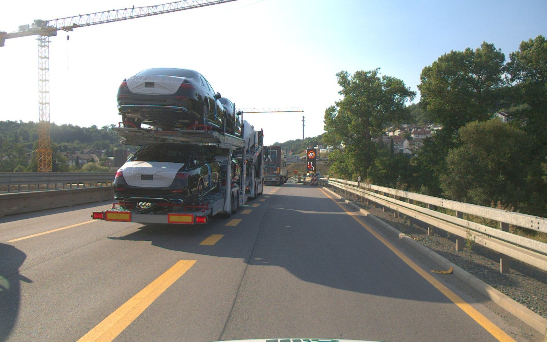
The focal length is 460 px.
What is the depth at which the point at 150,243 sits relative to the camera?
359 inches

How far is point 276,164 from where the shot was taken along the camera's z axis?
49.2 metres

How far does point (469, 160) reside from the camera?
7637 cm

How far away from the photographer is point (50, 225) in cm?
1165

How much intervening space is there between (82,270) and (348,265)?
4.07 meters

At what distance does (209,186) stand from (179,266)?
4.80 metres

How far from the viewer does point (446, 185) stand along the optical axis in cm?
7875

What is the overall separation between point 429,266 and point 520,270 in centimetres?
145

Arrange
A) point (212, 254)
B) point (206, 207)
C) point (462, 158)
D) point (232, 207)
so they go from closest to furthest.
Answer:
point (212, 254)
point (206, 207)
point (232, 207)
point (462, 158)

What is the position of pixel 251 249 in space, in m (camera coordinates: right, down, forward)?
(-0.51, 1.48, 8.82)

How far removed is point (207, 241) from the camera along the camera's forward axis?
379 inches

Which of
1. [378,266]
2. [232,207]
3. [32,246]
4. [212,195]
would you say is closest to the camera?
[378,266]

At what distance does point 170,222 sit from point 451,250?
5699mm

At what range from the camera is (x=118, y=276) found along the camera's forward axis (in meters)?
6.41

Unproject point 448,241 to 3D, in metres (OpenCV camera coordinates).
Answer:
(3.75, 1.54, 10.14)

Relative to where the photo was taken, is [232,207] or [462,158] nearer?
[232,207]

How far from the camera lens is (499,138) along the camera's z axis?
7488 cm

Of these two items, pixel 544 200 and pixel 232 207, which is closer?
pixel 232 207

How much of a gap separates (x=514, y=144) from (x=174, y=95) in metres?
74.8

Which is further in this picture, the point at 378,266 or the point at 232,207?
the point at 232,207

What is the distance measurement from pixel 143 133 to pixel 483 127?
7352 centimetres

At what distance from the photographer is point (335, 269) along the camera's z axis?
722 centimetres

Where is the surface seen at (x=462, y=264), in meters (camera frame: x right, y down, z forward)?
(2.93, 1.46, 7.31)
